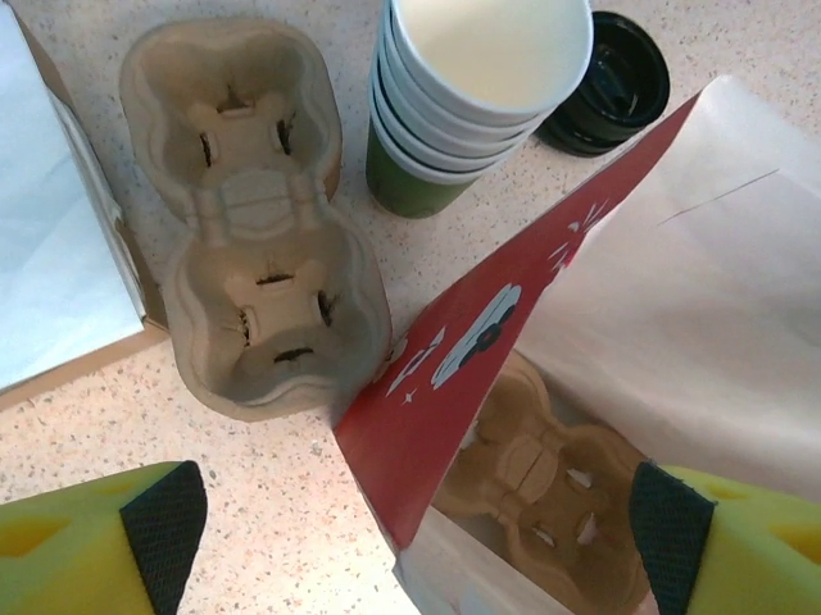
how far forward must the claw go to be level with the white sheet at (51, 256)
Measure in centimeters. about 16.5 cm
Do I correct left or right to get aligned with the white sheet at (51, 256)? left
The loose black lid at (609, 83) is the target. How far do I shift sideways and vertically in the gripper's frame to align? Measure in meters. 0.140 m to the right, 0.053 m up
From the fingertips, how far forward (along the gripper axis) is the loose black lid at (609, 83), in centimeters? about 33.6 cm
